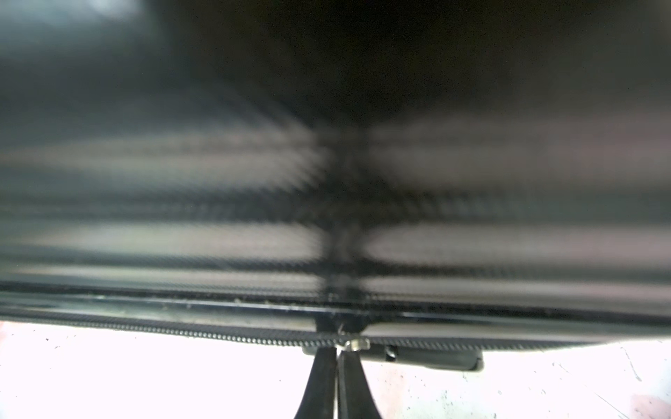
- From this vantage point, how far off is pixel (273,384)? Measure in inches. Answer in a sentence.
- The scene depth at pixel (273,384) is 6.7 in.
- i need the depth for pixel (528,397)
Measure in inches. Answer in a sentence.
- The picture puts pixel (528,397) at a depth of 5.8 in.
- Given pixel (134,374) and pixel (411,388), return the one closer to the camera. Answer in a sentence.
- Comparing how far pixel (134,374) and pixel (411,388) are from the camera, the nearer is pixel (411,388).
